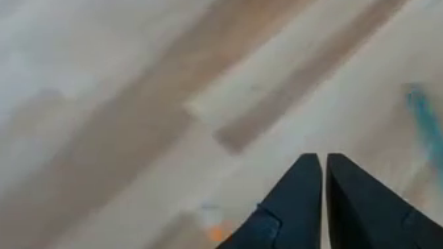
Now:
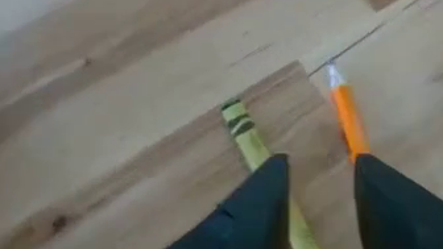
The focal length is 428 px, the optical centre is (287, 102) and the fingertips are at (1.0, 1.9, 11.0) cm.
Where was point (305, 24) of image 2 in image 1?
[185, 181]
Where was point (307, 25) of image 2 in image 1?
[189, 182]
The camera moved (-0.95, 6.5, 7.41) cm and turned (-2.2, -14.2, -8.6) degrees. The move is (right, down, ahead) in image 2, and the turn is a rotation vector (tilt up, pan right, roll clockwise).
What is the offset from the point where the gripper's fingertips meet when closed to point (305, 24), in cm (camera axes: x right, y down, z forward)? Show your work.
Match in image 1: (185, 181)
Lens distortion: small
Without the rotation = (185, 181) rotated by (2.2, 14.2, 8.6) degrees = (284, 154)
Parallax in y = 154 - 24 = 130 px
Pixels from centre = 154 - 102 = 52 px
Depth = (focal length · move down - pixels from centre · move ahead) / parallax = (428 · 6.5 - 52 · 7.41) / 130 = (2782 - 385.32) / 130 = 2396.68 / 130 = 18.4 cm
Right of the camera = (x - centre x) · depth / focal length = (305 - 287) · 18.4 / 428 = 0.8 cm
Down from the camera = (y - centre y) · depth / focal length = (24 - 102) · 18.4 / 428 = -3.4 cm
Offset = (right, down, depth) - fingertips = (0.8, -3.4, 18.4) - (1.0, 1.9, 11.0) = (-0.2, -5.3, 7.4) cm
Is that point where the fingertips would close? no
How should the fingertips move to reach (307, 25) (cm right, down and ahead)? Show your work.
Match in image 1: (189, 182)
Lens distortion: small
Without the rotation = (189, 182) rotated by (2.2, 14.2, 8.6) degrees = (287, 156)
Parallax in y = 156 - 25 = 131 px
Pixels from centre = 156 - 102 = 54 px
Depth = (focal length · move down - pixels from centre · move ahead) / parallax = (428 · 6.5 - 54 · 7.41) / 131 = (2782 - 400.14) / 131 = 2381.86 / 131 = 18.2 cm
Right of the camera = (x - centre x) · depth / focal length = (307 - 287) · 18.2 / 428 = 0.9 cm
Down from the camera = (y - centre y) · depth / focal length = (25 - 102) · 18.2 / 428 = -3.3 cm
Offset = (right, down, depth) - fingertips = (0.9, -3.3, 18.2) - (1.0, 1.9, 11.0) = (-0.1, -5.2, 7.2) cm
Is that point where the fingertips would close? no
